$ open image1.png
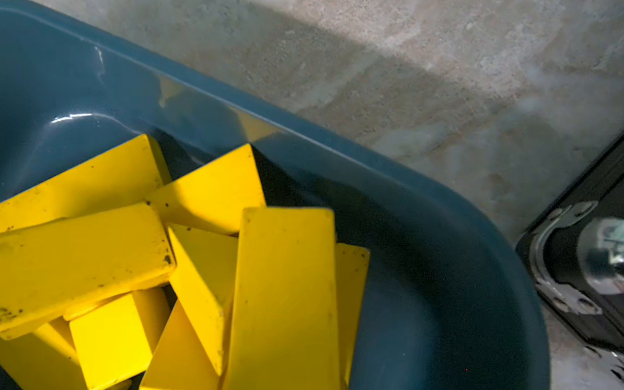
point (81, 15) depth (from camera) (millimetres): 186
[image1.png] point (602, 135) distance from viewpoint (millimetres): 178
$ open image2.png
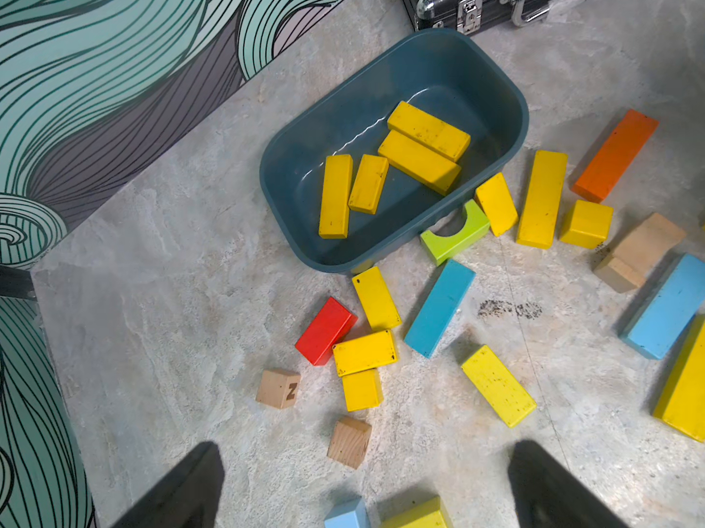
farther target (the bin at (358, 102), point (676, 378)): bin at (358, 102)
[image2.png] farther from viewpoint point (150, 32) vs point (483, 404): point (150, 32)
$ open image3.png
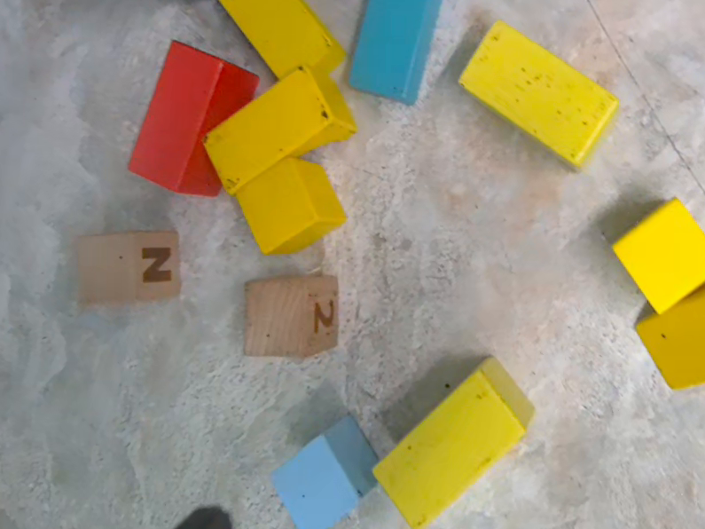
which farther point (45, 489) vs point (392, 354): point (45, 489)
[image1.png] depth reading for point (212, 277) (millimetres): 113
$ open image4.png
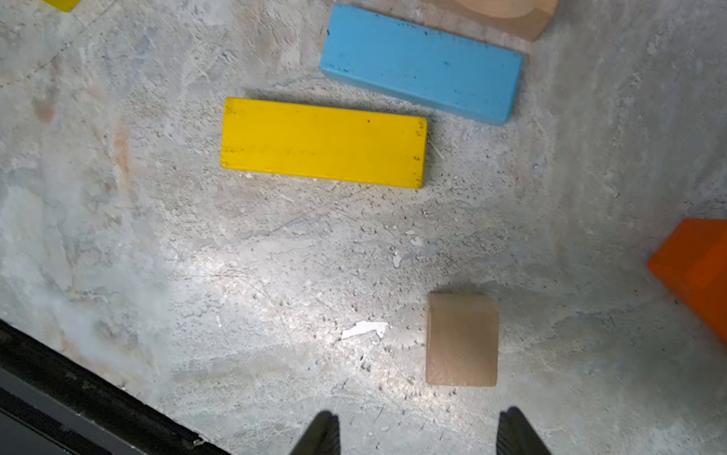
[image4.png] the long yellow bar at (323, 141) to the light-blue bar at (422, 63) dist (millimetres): 55
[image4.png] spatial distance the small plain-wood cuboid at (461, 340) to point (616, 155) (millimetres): 112
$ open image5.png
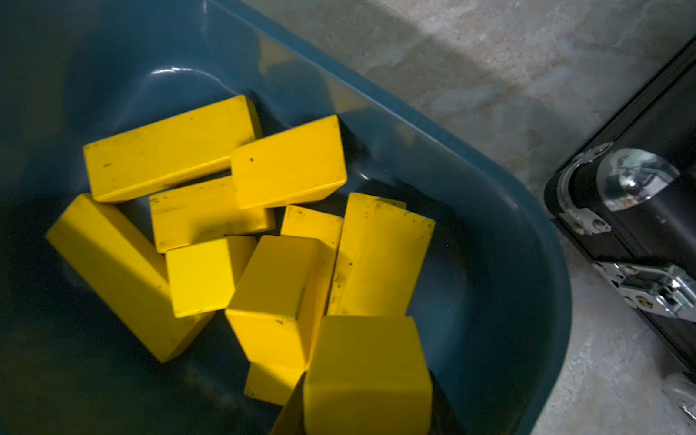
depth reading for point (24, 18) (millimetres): 128
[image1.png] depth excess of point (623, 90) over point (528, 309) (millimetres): 80
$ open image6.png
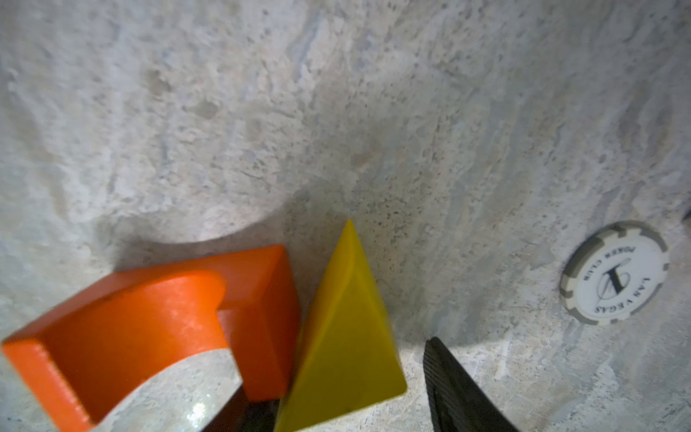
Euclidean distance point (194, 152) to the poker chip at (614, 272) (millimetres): 155
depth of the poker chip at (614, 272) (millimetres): 93
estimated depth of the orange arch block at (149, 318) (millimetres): 67
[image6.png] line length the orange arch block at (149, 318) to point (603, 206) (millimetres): 152
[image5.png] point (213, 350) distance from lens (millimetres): 159
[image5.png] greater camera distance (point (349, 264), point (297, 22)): point (297, 22)
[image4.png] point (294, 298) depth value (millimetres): 192
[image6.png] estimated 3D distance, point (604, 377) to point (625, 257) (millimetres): 63
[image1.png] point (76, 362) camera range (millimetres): 140
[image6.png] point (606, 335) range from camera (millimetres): 106
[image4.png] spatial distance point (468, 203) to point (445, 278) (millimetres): 36
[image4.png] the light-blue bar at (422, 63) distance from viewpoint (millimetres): 162
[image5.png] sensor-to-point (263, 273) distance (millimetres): 130
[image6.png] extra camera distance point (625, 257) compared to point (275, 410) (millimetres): 24
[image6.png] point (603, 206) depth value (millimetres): 88
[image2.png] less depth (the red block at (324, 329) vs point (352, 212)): red block at (324, 329)
